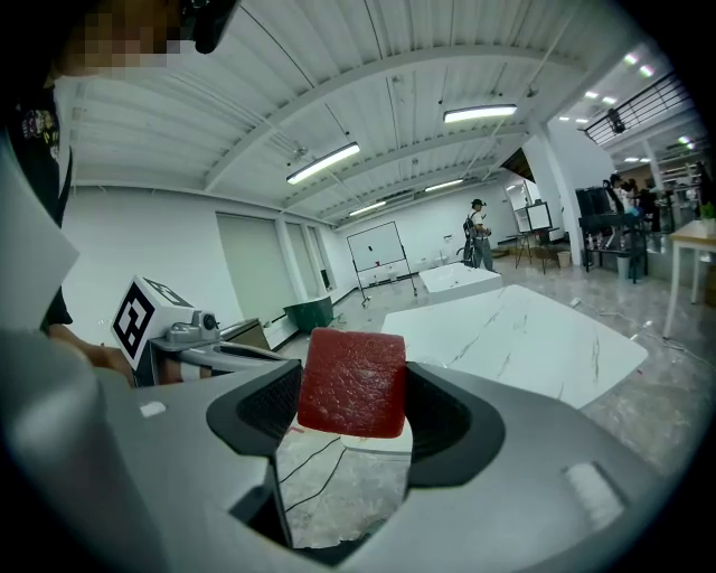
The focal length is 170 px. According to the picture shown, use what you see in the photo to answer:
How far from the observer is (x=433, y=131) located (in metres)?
2.239

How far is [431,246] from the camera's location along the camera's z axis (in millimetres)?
4700

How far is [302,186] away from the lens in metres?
3.162

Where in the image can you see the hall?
[478,229]

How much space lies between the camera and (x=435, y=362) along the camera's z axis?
1.303 ft

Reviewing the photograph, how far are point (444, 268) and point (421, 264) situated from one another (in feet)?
6.750

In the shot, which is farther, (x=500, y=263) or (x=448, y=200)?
(x=448, y=200)

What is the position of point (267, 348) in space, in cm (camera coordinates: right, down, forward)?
(-119.3, 91.6, 204.2)

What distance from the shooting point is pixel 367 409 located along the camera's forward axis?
76 millimetres

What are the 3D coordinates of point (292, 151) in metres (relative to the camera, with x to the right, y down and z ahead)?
(-0.937, -1.904, 2.042)

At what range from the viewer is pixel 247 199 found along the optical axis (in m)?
2.526

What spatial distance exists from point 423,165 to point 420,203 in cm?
113.8

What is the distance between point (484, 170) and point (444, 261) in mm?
3171

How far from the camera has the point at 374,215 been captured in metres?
4.880

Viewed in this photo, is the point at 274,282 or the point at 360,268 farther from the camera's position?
the point at 360,268

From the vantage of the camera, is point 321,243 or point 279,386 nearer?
point 279,386

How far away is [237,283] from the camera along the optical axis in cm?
243.5

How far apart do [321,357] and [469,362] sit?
17.75 inches
